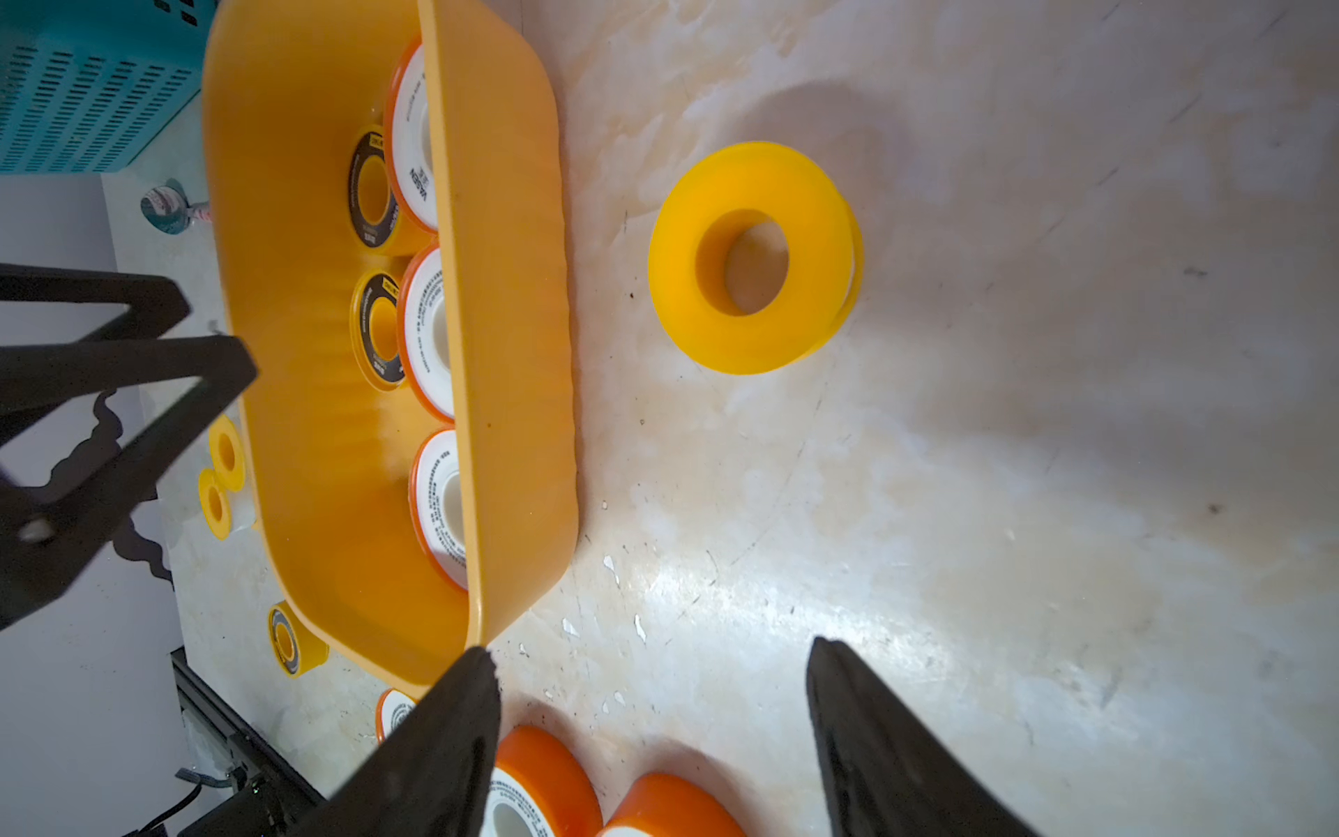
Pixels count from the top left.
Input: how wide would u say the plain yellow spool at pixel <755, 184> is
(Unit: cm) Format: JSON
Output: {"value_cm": 5.9}
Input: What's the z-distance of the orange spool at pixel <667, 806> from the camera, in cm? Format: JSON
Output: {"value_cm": 18.6}
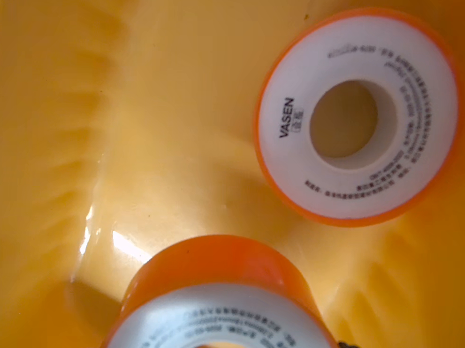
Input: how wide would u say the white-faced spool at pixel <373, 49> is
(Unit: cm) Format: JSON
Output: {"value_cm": 7.2}
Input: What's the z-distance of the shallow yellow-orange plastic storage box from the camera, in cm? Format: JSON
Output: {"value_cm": 13.7}
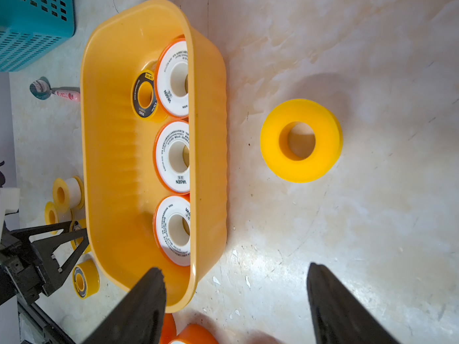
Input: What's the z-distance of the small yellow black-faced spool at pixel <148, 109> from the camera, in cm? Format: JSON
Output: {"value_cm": 26.0}
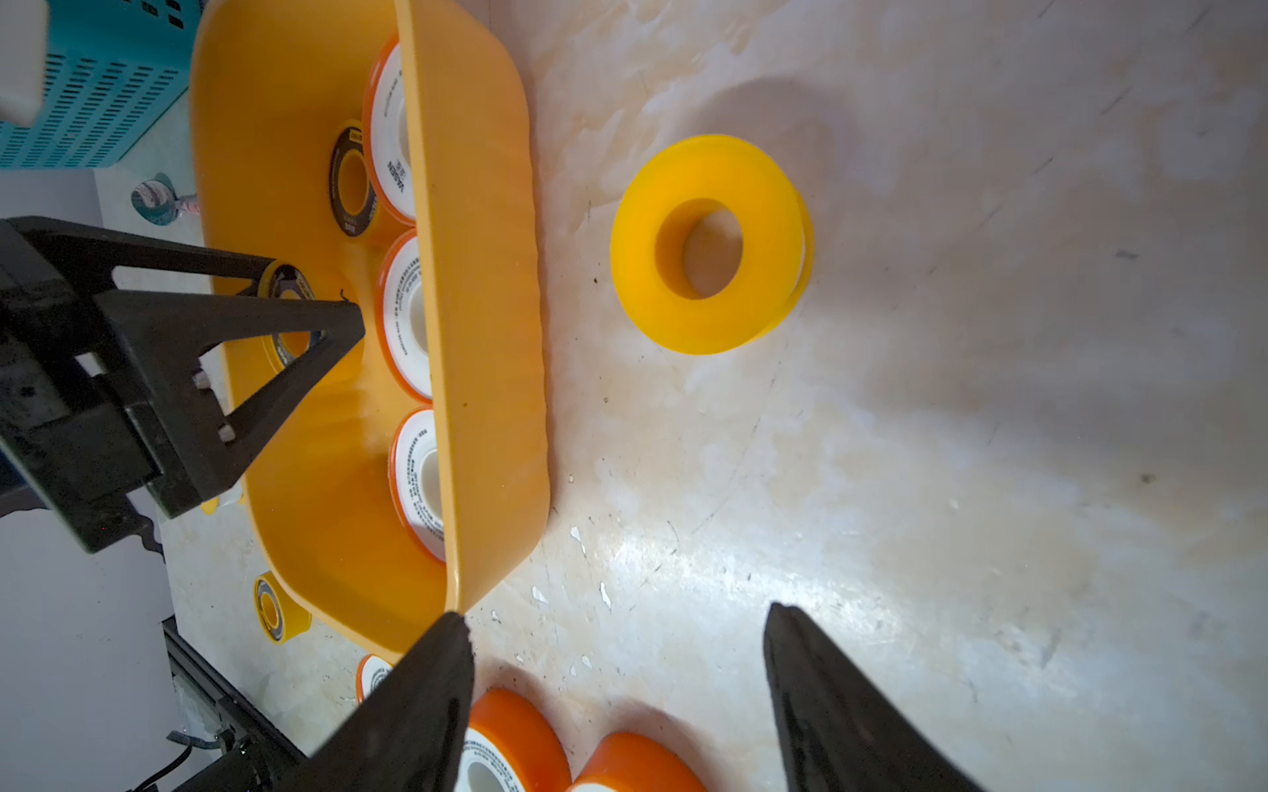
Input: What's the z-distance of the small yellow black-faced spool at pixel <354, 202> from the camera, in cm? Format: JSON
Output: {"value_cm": 22.9}
